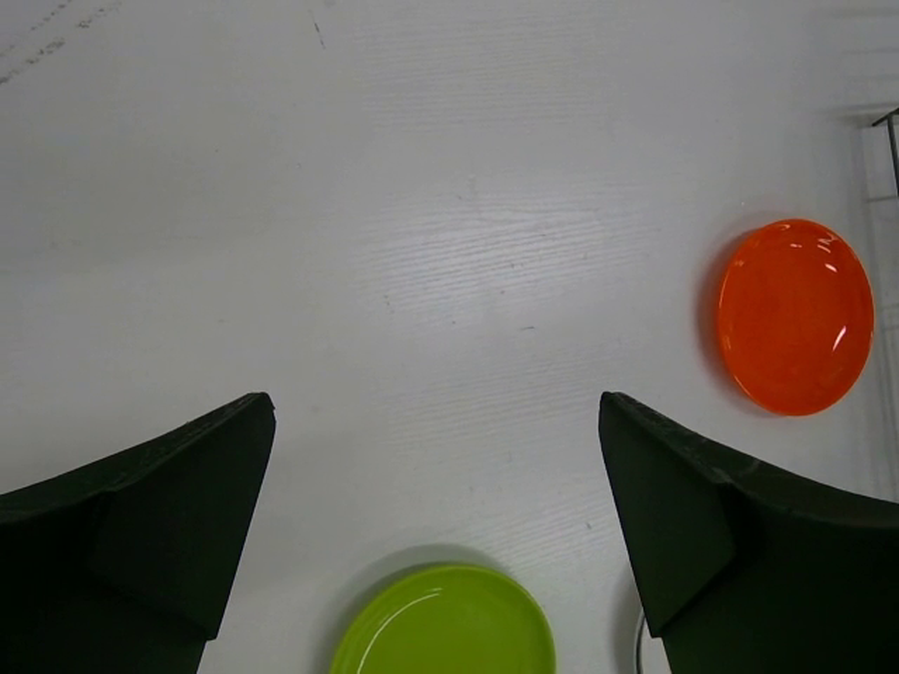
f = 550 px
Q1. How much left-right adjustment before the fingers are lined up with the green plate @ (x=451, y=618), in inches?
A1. 0.2 right

